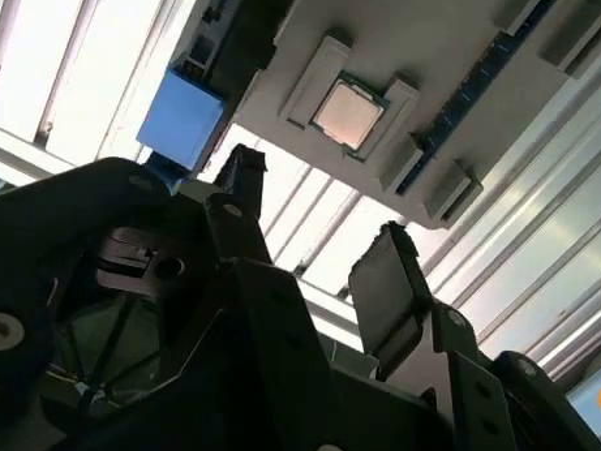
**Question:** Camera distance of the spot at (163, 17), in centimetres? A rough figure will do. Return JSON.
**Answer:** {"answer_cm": 30}

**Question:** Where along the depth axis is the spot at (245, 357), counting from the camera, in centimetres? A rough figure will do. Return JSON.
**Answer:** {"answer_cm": 8}

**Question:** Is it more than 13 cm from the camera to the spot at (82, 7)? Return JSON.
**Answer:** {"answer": true}

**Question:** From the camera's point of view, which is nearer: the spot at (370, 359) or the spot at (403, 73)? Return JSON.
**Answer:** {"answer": "spot at (370, 359)"}

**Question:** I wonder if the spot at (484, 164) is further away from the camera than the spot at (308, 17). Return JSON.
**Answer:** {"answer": true}

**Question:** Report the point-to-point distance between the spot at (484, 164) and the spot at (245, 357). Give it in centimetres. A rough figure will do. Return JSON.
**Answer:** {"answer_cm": 30}

